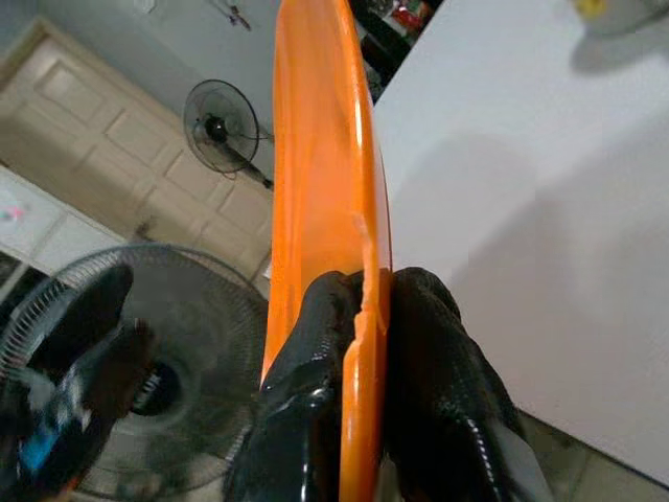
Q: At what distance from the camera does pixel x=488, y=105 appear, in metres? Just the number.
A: 0.357
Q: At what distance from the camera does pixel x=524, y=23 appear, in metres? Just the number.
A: 0.387
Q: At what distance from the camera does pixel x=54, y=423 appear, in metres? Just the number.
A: 0.182
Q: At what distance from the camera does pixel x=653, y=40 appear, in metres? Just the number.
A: 0.251
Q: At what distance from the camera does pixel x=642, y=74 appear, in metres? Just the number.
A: 0.243
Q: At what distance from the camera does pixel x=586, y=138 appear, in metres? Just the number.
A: 0.249
